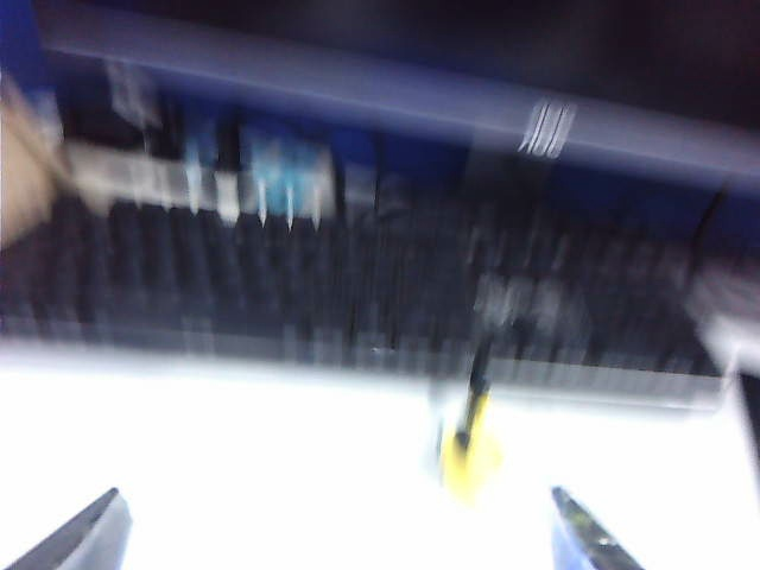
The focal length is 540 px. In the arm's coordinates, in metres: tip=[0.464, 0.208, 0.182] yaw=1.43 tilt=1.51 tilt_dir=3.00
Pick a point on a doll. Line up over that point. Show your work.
Doll: pixel (466, 445)
Spot straight below the gripper: below the image
Offset right in the image ≈ 0.057 m
Offset up in the image ≈ 0.113 m
Image right, in the arm's axes = (cos(yaw), sin(yaw)) = (cos(1.43), sin(1.43)) = (0.140, 0.990)
Image up, in the arm's axes = (-sin(yaw), cos(yaw)) = (-0.990, 0.140)
Move = offset right × image right + offset up × image up = 0.057 × (0.140, 0.990) + 0.113 × (-0.990, 0.140) = (-0.104, 0.072) m
Goal = tip + move = (0.464, 0.208) + (-0.104, 0.072) = (0.360, 0.280) m
Length of the move = √((-0.104)² + 0.072²) = 0.126 m
Lined up already (within 0.02 m)? 0.126 ≥ 0.02, so no
